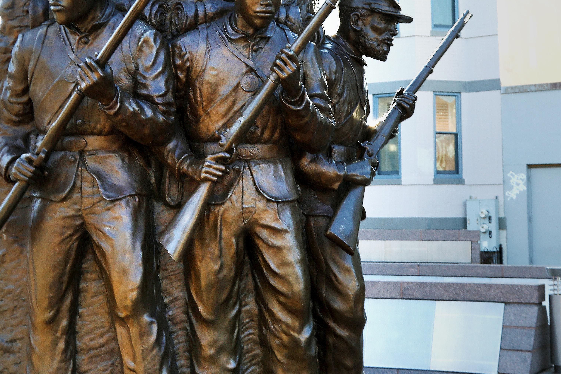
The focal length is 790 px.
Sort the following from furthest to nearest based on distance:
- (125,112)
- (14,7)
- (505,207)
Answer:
(505,207)
(14,7)
(125,112)

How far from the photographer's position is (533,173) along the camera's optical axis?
17881 mm

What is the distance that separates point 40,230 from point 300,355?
1.32m

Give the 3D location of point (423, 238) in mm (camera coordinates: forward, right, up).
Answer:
(14127, 2439, -870)

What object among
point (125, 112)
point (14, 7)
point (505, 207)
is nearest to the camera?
point (125, 112)

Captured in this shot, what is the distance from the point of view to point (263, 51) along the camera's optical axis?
3.72 metres

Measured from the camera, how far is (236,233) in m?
3.62

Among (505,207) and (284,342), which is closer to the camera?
(284,342)

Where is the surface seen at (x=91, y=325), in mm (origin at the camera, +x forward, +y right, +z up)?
(3788, -910, -667)

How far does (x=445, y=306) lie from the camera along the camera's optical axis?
8208mm

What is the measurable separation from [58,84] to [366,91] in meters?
1.72

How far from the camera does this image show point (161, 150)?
141 inches

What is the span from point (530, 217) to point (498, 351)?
34.4ft

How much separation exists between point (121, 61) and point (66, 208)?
2.38ft

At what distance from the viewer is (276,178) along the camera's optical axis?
145 inches

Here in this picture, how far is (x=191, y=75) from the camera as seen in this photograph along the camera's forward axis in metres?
3.70

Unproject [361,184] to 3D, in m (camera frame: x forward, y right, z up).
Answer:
(4.09, 0.40, 0.01)

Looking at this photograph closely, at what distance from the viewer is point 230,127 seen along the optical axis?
140 inches

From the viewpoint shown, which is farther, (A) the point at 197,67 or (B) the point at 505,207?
(B) the point at 505,207

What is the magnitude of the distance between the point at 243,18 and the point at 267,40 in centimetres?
17

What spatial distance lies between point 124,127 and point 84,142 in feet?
0.89

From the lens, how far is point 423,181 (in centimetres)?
1811
